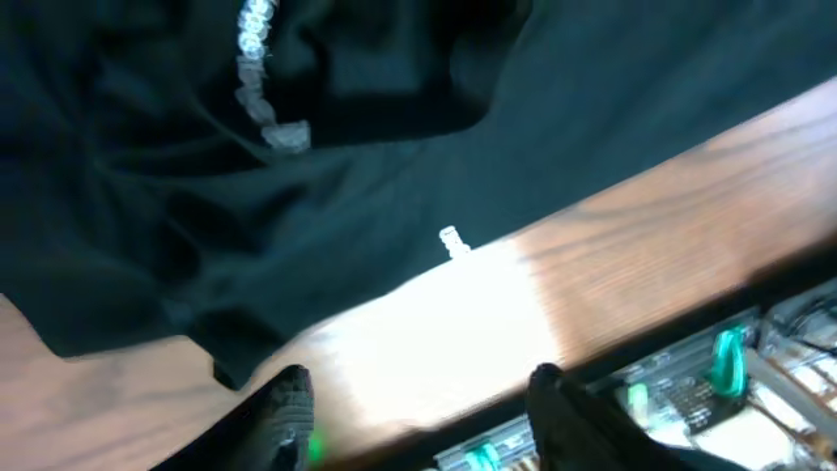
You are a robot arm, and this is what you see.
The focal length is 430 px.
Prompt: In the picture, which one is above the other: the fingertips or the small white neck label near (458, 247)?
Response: In the picture, the small white neck label near (458, 247) is above the fingertips.

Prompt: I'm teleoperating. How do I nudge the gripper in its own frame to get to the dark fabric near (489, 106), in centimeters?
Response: Go 3.1 centimeters right, 4.0 centimeters up and 12.7 centimeters forward.

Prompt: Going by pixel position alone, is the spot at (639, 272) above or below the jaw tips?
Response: In the picture, the spot at (639, 272) is above the jaw tips.

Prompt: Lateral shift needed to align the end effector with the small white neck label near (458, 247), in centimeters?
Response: Estimate: 2.2 centimeters right.

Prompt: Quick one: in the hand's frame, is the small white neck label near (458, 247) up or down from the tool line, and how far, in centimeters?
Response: You'd move 4.5 centimeters down.

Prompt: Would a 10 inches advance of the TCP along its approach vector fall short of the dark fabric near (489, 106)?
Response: No.

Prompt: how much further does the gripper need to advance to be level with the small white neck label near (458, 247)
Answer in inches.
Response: About 6.0 inches, forward only.

